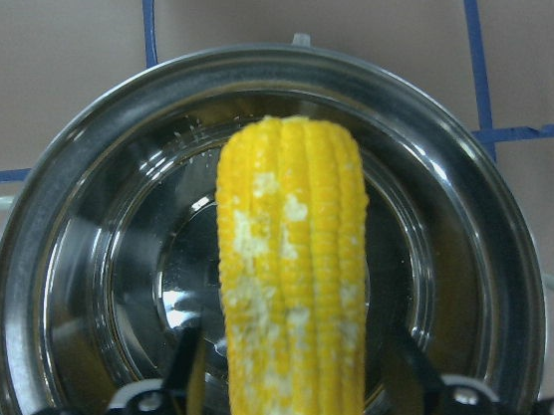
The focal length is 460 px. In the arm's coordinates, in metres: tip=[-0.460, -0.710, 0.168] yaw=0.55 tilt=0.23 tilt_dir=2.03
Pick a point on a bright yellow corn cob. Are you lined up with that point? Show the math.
Bright yellow corn cob: at (293, 274)
Going straight down, the gripper lands at: (291, 349)
Offset right in the image ≈ 0.002 m
Offset up in the image ≈ 0.026 m
Image right, in the arm's axes = (cos(yaw), sin(yaw)) = (cos(0.55), sin(0.55)) = (0.853, 0.523)
Image up, in the arm's axes = (-sin(yaw), cos(yaw)) = (-0.523, 0.853)
Move = offset right × image right + offset up × image up = 0.002 × (0.853, 0.523) + 0.026 × (-0.523, 0.853) = (-0.012, 0.023) m
Goal = tip + move = (-0.460, -0.710) + (-0.012, 0.023) = (-0.472, -0.687) m
Length of the move = √((-0.012)² + 0.023²) = 0.026 m
Lined up (within 0.02 m)? 0.026 ≥ 0.02, so no
